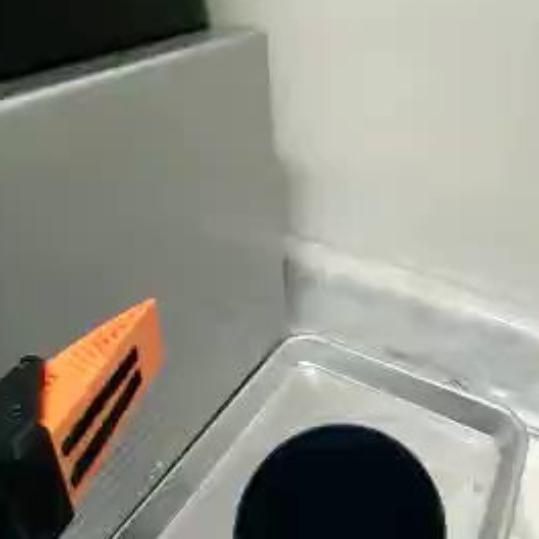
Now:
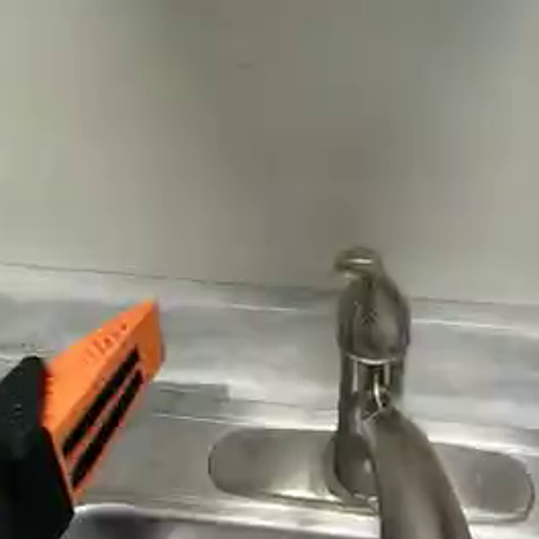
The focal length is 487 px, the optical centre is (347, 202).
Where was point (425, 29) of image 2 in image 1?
out of view
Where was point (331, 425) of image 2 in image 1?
out of view
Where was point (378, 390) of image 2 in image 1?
out of view
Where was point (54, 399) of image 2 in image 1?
on the gripper
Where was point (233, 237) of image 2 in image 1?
out of view
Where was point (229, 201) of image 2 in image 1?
out of view
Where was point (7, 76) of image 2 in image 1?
out of view
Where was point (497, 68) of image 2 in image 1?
out of view
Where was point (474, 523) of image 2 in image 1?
out of view
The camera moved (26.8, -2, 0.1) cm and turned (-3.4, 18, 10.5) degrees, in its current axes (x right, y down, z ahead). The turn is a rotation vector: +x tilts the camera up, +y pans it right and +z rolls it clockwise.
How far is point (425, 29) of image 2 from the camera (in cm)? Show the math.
Match in image 1: out of view, so can't triangulate
Depth by eye ~ 31.5 cm
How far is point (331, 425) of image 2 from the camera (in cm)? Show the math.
Match in image 1: out of view, so can't triangulate
Depth by eye ~ 43.4 cm
